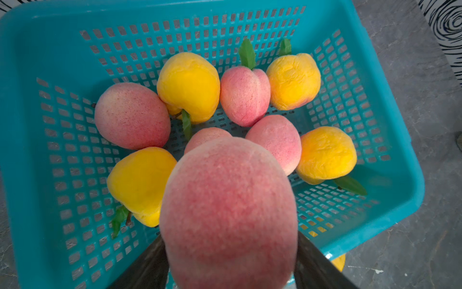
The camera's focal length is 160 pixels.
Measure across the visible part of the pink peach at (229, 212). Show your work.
True size ≈ 6.5 cm
Edge pixels: (161, 212), (296, 212)
Apparent size = 296 − 161 = 135 px
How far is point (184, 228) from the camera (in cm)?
6.8
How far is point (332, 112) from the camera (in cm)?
23.8
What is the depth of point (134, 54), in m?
0.180
